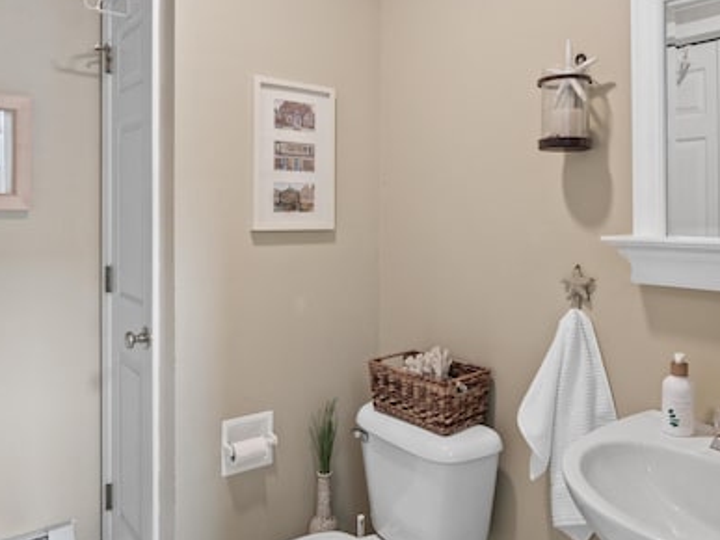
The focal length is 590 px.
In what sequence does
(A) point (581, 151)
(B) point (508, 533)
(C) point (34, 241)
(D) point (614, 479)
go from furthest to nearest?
(C) point (34, 241) > (B) point (508, 533) > (A) point (581, 151) > (D) point (614, 479)

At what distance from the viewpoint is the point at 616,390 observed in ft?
4.69

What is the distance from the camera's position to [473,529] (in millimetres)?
1695

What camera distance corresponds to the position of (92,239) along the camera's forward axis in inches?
94.4

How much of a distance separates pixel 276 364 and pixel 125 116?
3.40 feet

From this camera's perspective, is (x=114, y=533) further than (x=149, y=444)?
Yes

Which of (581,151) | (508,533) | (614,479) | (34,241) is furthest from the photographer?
(34,241)

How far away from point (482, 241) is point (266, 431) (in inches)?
35.7

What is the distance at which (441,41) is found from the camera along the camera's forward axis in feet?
6.06

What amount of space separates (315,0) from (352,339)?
1.17 meters

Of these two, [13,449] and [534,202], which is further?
[13,449]

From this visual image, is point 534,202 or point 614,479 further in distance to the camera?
point 534,202

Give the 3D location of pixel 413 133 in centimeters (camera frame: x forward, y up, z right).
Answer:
(199, 47, 19)

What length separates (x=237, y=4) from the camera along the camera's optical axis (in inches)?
70.2

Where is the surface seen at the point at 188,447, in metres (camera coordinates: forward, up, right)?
(1.81, -0.51, -0.49)

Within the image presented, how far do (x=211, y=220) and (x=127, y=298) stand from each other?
0.60m

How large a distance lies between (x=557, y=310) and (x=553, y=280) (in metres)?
0.08

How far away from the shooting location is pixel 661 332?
132cm

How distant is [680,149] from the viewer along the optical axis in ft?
4.08

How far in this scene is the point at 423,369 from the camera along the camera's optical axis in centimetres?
180

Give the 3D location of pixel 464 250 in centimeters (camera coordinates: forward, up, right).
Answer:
(183, 6, 33)

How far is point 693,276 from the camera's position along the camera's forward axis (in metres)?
1.22

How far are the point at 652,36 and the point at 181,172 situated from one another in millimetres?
1297
